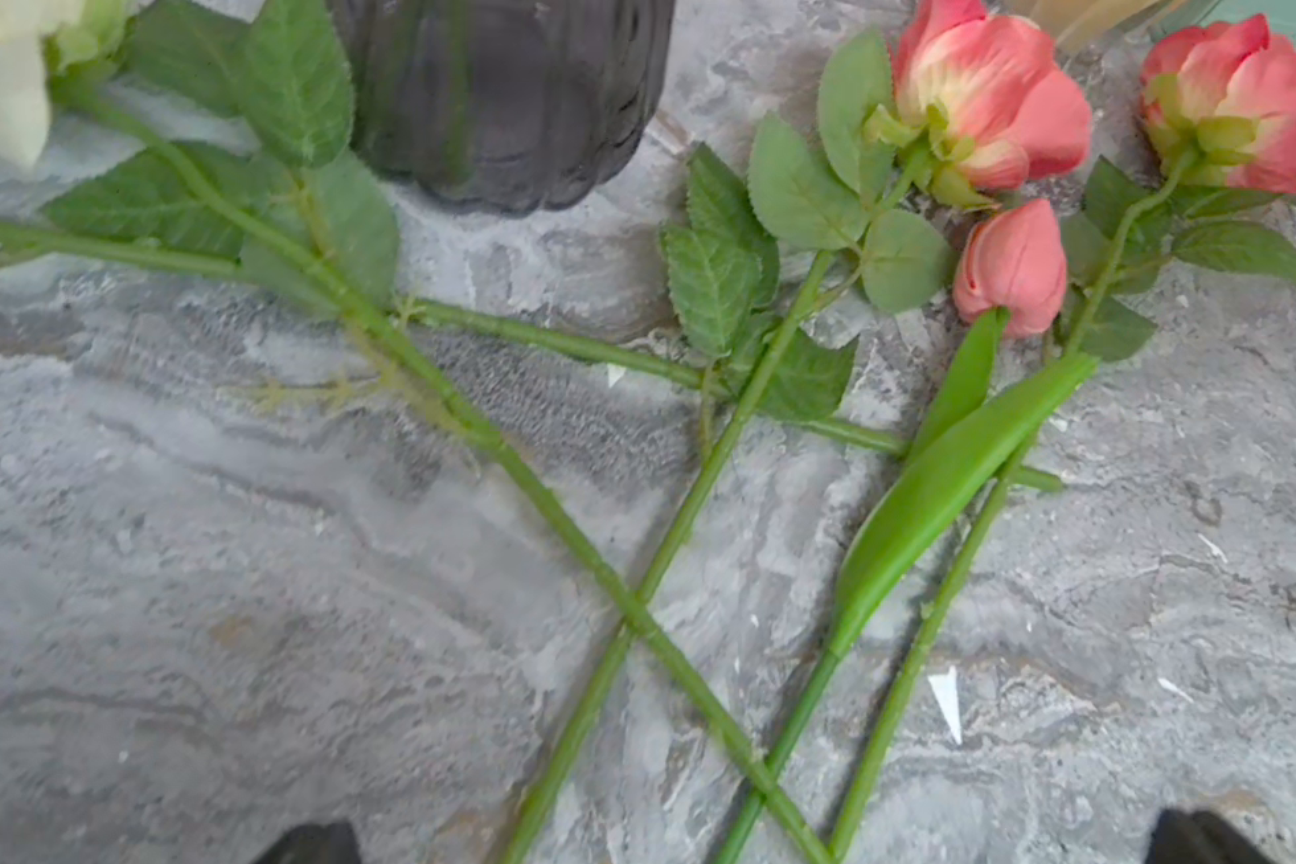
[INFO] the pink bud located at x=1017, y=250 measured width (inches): 1.5
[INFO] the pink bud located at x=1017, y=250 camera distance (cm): 28.9
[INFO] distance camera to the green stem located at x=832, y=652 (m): 0.239
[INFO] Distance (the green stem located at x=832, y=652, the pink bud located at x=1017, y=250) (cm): 13.4
